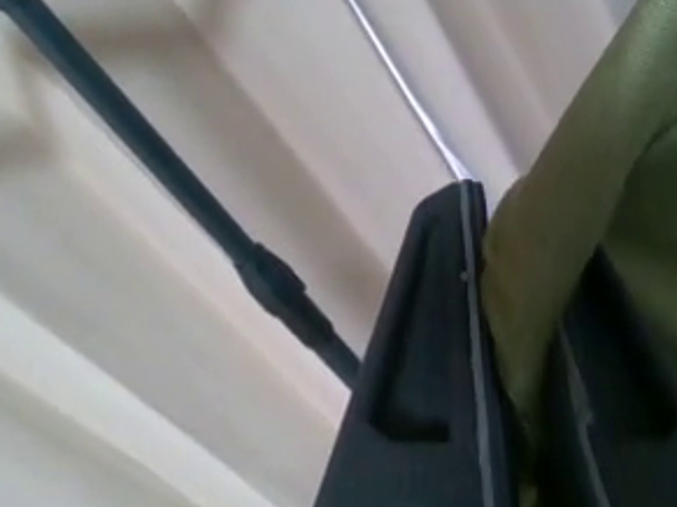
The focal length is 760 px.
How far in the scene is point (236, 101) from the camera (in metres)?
0.70

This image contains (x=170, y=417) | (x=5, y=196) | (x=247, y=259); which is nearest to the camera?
(x=247, y=259)

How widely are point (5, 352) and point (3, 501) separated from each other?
0.23 meters

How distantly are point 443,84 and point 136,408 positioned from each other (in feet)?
1.65

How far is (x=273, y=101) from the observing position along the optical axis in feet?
2.31

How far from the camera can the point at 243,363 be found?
0.90 m

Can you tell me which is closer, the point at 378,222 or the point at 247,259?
the point at 247,259

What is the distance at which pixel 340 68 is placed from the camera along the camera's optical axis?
68.0cm

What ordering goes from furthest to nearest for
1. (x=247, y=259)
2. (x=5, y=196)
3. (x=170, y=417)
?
(x=170, y=417)
(x=5, y=196)
(x=247, y=259)

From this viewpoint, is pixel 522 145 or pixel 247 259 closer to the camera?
pixel 247 259

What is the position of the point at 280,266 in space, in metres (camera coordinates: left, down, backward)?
(0.042, 0.010, -0.566)

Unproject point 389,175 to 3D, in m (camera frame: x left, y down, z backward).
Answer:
(-0.050, -0.077, -0.755)

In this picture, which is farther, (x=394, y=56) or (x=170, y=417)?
(x=170, y=417)

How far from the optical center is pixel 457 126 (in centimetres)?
71.7

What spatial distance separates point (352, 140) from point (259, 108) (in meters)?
0.09

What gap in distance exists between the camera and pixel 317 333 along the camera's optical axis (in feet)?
1.96

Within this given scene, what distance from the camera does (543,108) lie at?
0.74m

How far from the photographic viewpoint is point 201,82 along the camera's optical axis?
68.5cm

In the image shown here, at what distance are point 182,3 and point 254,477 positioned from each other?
0.61 m

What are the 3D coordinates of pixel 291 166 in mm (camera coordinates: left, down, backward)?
(45, -84, -750)

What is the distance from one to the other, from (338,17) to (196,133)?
167 mm

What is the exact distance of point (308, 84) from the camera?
692 millimetres

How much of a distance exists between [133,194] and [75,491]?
415 millimetres
